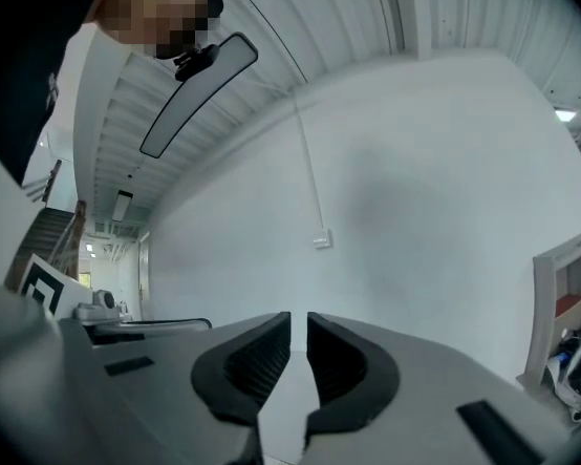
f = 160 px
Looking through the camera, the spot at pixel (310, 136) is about 0.985 m away.
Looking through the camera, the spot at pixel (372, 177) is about 0.753 m away.
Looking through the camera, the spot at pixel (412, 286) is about 0.618 m away.
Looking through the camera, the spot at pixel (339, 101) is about 0.867 m away.
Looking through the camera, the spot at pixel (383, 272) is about 0.700 m away.
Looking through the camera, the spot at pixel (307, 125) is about 1.004 m away.
